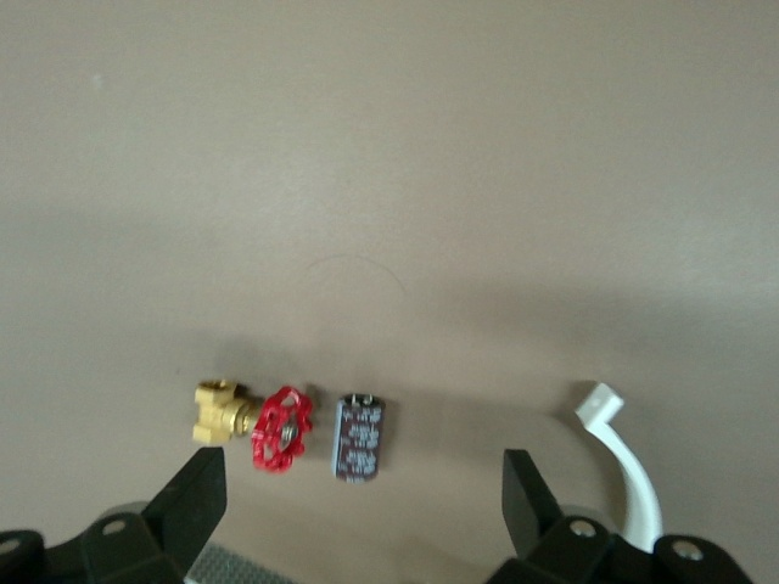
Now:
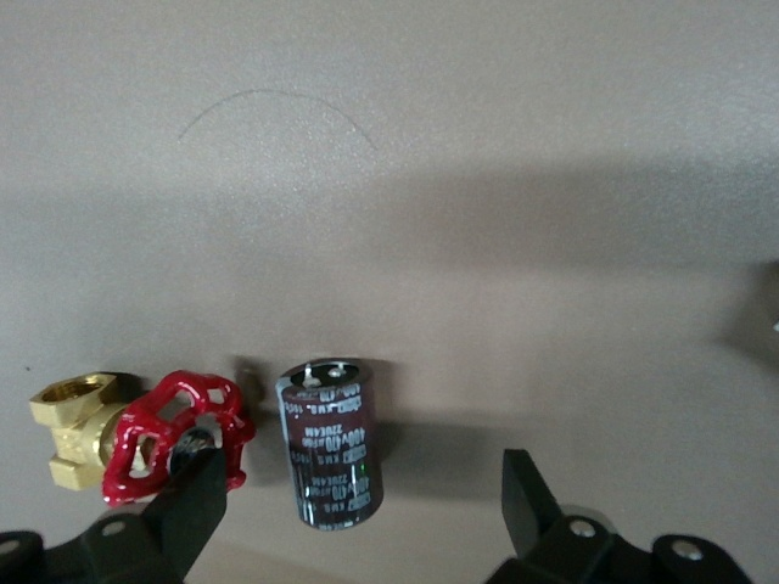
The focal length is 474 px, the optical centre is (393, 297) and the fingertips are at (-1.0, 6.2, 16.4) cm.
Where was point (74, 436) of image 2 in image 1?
[218, 412]
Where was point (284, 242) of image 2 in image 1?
[348, 331]
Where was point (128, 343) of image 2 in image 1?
[245, 367]
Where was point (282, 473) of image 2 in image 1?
[319, 452]
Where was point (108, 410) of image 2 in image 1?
[237, 401]
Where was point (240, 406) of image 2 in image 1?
[309, 411]
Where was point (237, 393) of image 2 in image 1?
[310, 404]
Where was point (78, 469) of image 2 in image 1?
[212, 432]
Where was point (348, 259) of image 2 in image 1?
[381, 345]
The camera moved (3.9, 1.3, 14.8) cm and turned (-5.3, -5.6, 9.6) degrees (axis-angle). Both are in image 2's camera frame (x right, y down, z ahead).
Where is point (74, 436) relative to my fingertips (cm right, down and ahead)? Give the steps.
Match in image 1: (218, 412)
Lens distortion: small
With the camera's turn undone = (218, 412) rotated by (5.3, 5.6, -9.6) degrees = (288, 386)
Parallax in x = 288 - 74 = 214 px
Pixels from centre = 288 - 393 = -105 px
Depth = (focal length * move right - pixels from centre * move ahead) / parallax = (474 * 3.9 - (-105) * 14.8) / 214 = (1848.6 - (-1554)) / 214 = 3402.6 / 214 = 15.9 cm
Right of the camera = (x - centre x) * depth / focal length = (74 - 393) * 15.9 / 474 = -10.7 cm
Down from the camera = (y - centre y) * depth / focal length = (436 - 297) * 15.9 / 474 = 4.7 cm
From the fingertips = (right, down, depth) - fingertips = (-10.7, 4.7, 15.9) - (-1.0, 6.2, 16.4) = (-9.7, -1.5, -0.5) cm
Would closing now pinch that exact spot? no
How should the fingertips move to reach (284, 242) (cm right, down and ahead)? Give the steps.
Match in image 1: (348, 331)
Lens distortion: small
With the camera's turn undone = (348, 331) rotated by (5.3, 5.6, -9.6) degrees = (397, 290)
Parallax in x = 397 - 284 = 113 px
Pixels from centre = 397 - 393 = 4 px
Depth = (focal length * move right - pixels from centre * move ahead) / parallax = (474 * 3.9 - 4 * 14.8) / 113 = (1848.6 - 59.2) / 113 = 1789.4 / 113 = 15.8 cm
Right of the camera = (x - centre x) * depth / focal length = (284 - 393) * 15.8 / 474 = -3.6 cm
Down from the camera = (y - centre y) * depth / focal length = (242 - 297) * 15.8 / 474 = -1.8 cm
From the fingertips = (right, down, depth) - fingertips = (-3.6, -1.8, 15.8) - (-1.0, 6.2, 16.4) = (-2.6, -8.0, -0.6) cm
Would closing now pinch that exact spot? no
